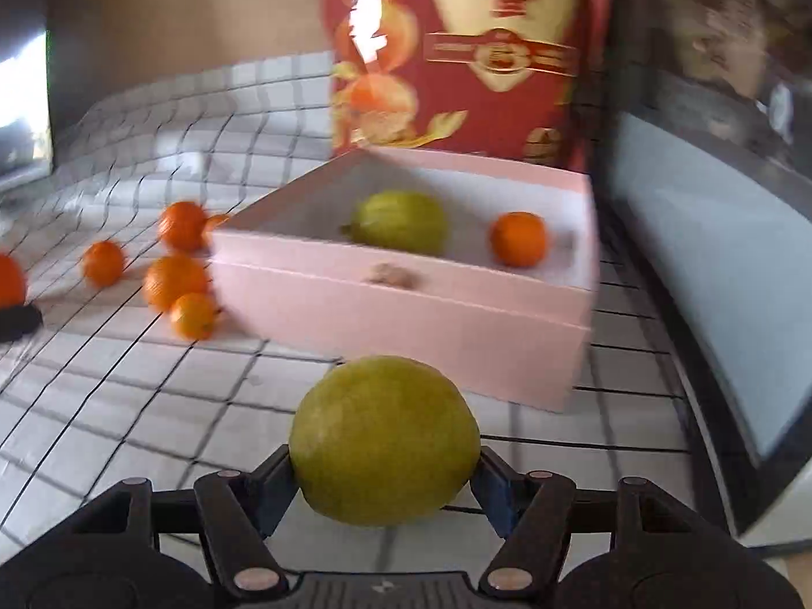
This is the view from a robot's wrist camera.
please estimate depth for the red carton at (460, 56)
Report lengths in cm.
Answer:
28.4 cm.
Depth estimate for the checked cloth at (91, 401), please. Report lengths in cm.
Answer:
21.3 cm.
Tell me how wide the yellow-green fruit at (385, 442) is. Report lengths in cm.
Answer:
5.2 cm.
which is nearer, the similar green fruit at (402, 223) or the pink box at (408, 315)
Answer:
The pink box.
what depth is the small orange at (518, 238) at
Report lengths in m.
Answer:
0.287 m.
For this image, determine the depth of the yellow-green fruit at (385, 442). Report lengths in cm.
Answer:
10.7 cm.
